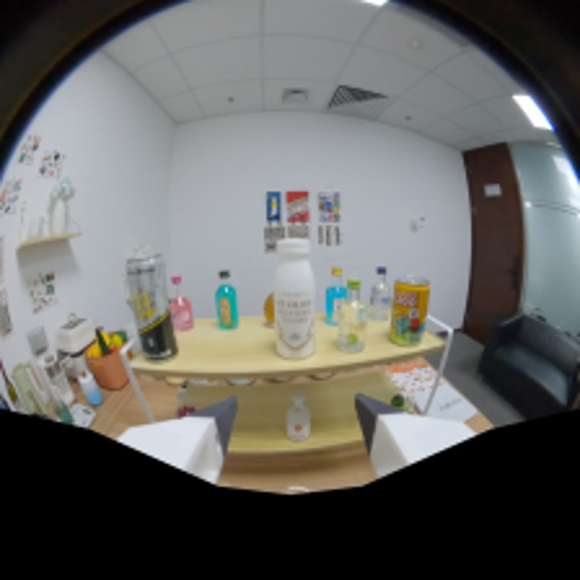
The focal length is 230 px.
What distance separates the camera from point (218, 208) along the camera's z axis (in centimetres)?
192.1

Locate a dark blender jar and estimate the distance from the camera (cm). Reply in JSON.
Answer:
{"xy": [154, 324], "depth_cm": 25.1}

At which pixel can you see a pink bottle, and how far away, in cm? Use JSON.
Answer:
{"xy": [182, 309], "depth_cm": 36.7}

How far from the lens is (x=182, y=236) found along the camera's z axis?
1.950 m

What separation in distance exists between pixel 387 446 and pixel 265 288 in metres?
2.085

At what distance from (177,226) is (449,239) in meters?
3.010

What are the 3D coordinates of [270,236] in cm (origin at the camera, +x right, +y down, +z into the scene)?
(-17.9, -50.0, 202.3)

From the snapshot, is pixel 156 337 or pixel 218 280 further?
pixel 218 280

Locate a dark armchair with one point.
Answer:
(534,366)

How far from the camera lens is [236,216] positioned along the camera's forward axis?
1.954 metres

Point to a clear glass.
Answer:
[350, 332]

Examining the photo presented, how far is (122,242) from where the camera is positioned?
1.164 metres

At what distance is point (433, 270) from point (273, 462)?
8.484ft

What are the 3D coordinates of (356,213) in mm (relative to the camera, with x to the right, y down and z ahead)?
(635, -753, 2031)

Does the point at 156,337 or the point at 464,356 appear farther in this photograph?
the point at 464,356

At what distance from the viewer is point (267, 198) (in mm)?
1938

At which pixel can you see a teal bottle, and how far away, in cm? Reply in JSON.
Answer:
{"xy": [226, 301], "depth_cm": 36.8}

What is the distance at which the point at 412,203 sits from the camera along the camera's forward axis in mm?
2044

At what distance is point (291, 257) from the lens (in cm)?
25.8

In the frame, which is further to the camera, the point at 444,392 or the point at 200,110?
the point at 200,110

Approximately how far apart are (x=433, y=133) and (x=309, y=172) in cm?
169.0

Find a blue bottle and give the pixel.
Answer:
(337,296)

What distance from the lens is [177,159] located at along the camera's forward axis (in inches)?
69.02
